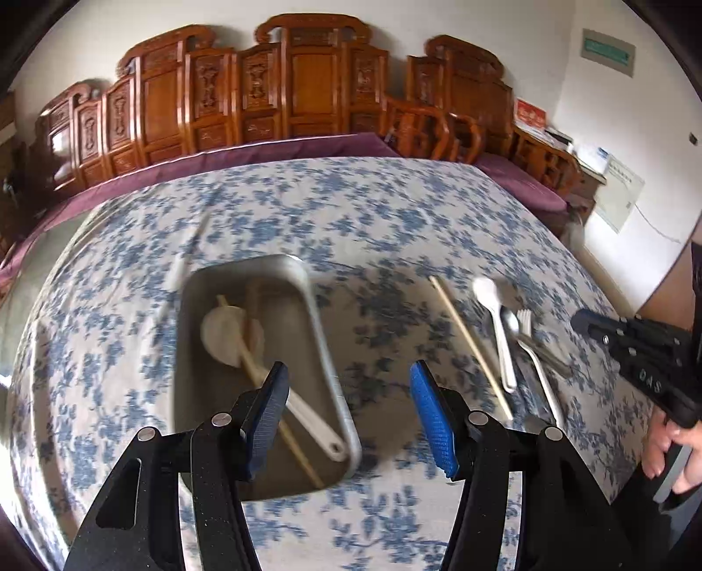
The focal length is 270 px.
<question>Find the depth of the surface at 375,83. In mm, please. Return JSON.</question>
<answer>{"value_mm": 941}</answer>
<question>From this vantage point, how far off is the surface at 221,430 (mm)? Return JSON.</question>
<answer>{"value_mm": 69}</answer>
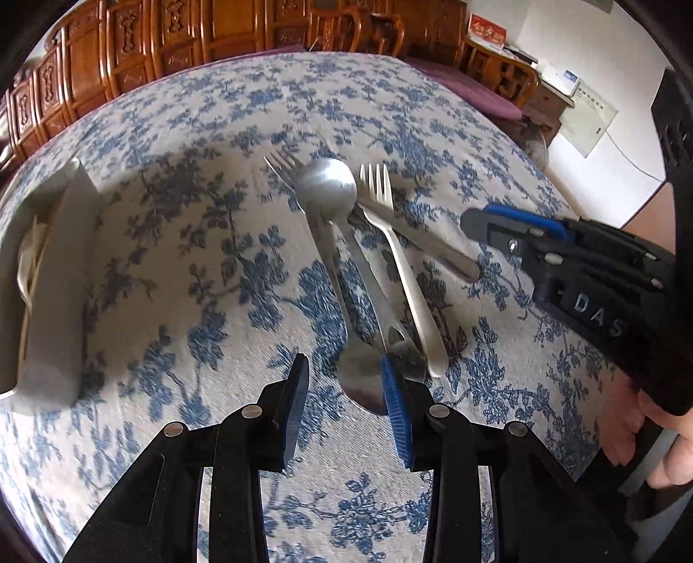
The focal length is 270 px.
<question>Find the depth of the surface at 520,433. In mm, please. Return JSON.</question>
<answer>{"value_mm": 61}</answer>
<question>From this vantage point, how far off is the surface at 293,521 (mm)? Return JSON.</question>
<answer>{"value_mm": 95}</answer>
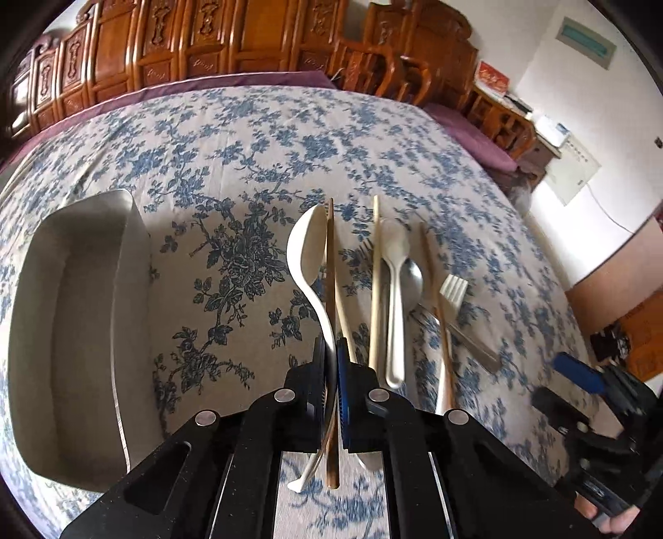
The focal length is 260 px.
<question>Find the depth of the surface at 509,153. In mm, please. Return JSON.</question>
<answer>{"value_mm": 905}</answer>
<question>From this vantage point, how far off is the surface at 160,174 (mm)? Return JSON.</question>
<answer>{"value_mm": 224}</answer>
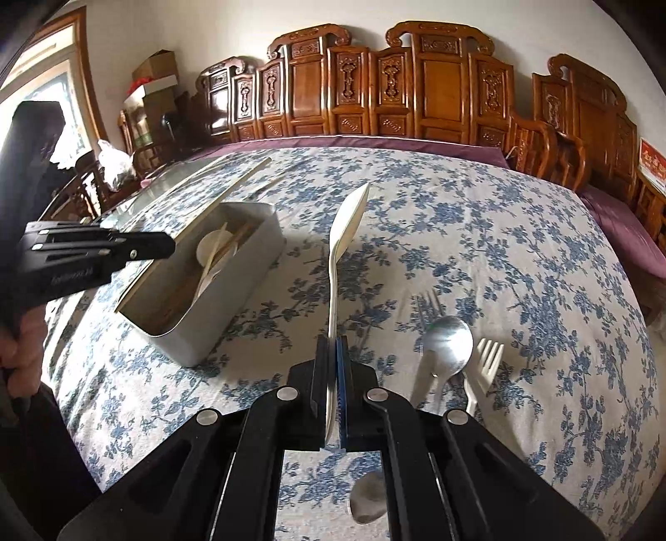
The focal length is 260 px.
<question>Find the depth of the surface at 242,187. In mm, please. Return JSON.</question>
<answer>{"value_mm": 499}</answer>
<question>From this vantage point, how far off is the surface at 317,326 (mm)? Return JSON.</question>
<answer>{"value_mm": 231}</answer>
